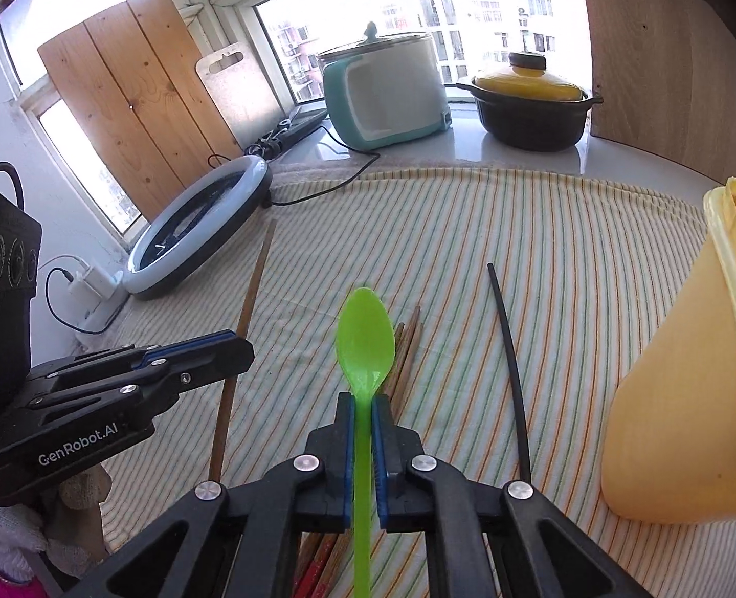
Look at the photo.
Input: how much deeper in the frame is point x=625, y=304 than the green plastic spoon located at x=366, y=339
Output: 4.9 centimetres
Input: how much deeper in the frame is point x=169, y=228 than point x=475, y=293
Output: 21.4 centimetres
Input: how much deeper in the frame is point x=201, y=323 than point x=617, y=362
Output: 11.6 centimetres
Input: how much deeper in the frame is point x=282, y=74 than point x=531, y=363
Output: 39.0 centimetres
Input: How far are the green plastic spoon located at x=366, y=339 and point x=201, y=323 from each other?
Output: 21.5 centimetres
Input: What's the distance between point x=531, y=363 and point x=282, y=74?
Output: 73.6 centimetres
